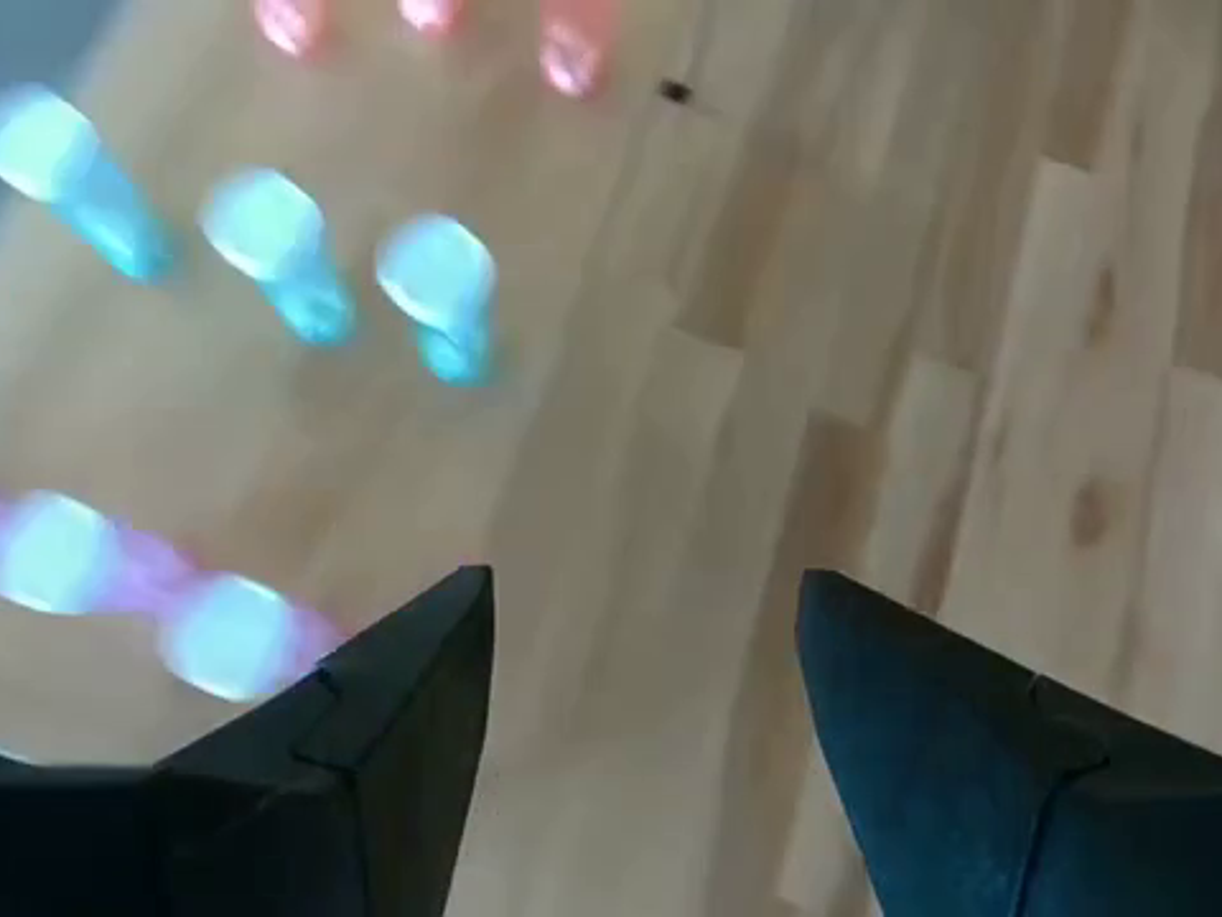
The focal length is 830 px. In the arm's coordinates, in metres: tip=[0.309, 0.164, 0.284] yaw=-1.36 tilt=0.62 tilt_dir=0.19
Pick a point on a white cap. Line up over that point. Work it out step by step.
White cap: at (34, 138)
Where the gripper would land: (598, 672)
Offset right in the picture ~ -0.162 m
Offset up in the picture ~ 0.137 m
Picture right, in the arm's axes = (cos(yaw), sin(yaw)) = (cos(-1.36), sin(-1.36)) = (0.209, -0.978)
Picture up, in the arm's axes = (-sin(yaw), cos(yaw)) = (0.978, 0.209)
Move = offset right * picture right + offset up * picture up = -0.162 * (0.209, -0.978) + 0.137 * (0.978, 0.209) = (0.100, 0.187) m
Goal = tip + move = (0.309, 0.164) + (0.100, 0.187) = (0.409, 0.351) m
Distance to move = sqrt(0.100**2 + 0.187**2) = 0.212 m
Lined up before the move (within 0.02 m)? 0.212 >= 0.02, so no
